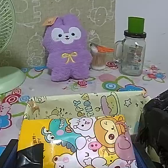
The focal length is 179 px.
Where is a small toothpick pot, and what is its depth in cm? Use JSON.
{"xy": [98, 58], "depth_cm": 57.3}
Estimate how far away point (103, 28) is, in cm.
60.4
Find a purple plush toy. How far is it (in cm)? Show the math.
Position in the image: (67, 48)
Endpoints: (46, 52), (89, 44)
Apparent span = √((89 - 46)² + (52 - 44)²) = 44 px
Physical span ≈ 13.6 cm
Distance from the camera = focal length · physical span / apparent span = 179 · 13.6 / 44 = 55.3 cm
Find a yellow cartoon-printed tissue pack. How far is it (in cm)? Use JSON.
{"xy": [81, 148], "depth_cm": 10.3}
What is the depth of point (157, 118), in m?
0.108
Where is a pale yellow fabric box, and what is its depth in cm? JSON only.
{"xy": [86, 102], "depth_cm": 28.0}
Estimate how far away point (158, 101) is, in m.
0.124
